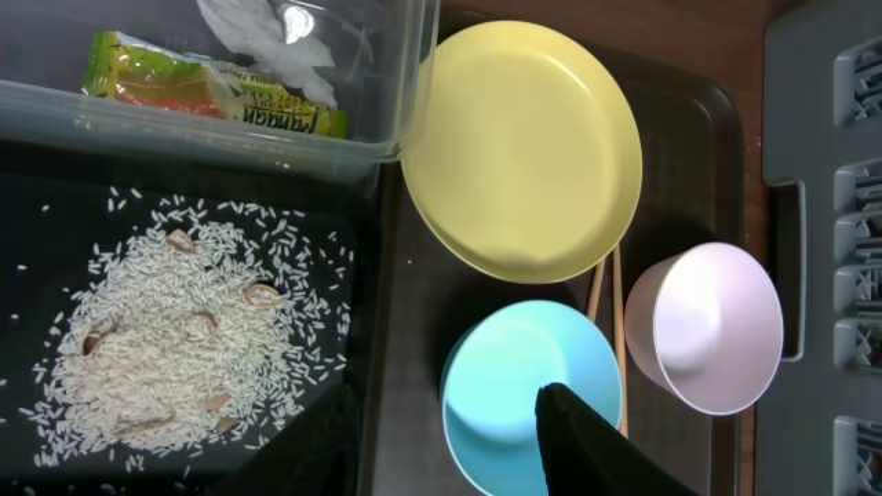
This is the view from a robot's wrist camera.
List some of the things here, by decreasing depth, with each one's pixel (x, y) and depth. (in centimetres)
1. brown tray: [692, 175]; 37.4 cm
2. pink cup: [704, 323]; 35.7 cm
3. yellow plate: [525, 163]; 32.6 cm
4. light blue cup: [492, 378]; 30.6 cm
5. clear plastic container: [382, 50]; 28.8 cm
6. brown shell: [259, 295]; 26.7 cm
7. brown shell: [179, 240]; 25.7 cm
8. black tray: [54, 201]; 24.0 cm
9. brown shell: [105, 327]; 24.0 cm
10. snack packet: [124, 68]; 23.5 cm

